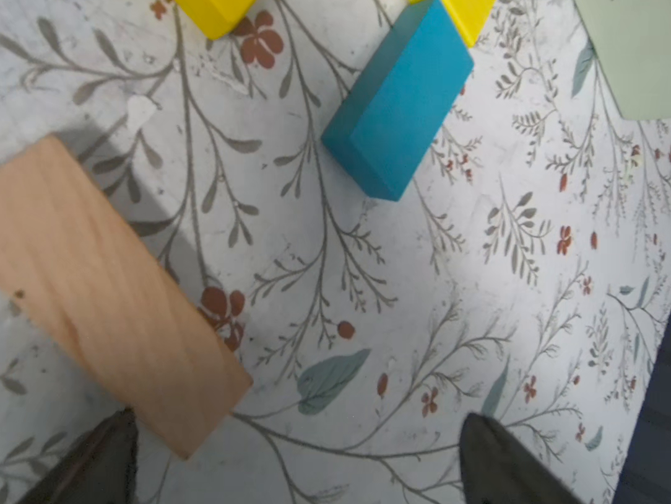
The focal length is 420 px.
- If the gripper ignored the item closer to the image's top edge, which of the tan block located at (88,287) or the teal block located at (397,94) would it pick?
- The tan block
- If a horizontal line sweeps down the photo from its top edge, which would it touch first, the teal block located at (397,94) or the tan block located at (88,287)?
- The teal block
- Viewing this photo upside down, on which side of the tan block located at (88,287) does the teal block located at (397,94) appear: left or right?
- Left
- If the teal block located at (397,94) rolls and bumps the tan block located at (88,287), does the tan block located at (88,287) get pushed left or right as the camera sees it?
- Left
